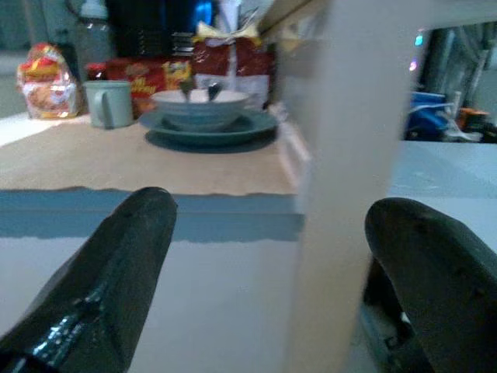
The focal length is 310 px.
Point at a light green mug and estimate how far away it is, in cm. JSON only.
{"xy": [109, 102], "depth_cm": 57.2}
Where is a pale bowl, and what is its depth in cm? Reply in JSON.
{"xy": [200, 107], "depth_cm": 46.5}
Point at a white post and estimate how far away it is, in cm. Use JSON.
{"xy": [357, 155], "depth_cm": 34.6}
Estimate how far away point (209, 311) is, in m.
0.457
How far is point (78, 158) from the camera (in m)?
0.436
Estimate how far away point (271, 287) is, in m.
0.441
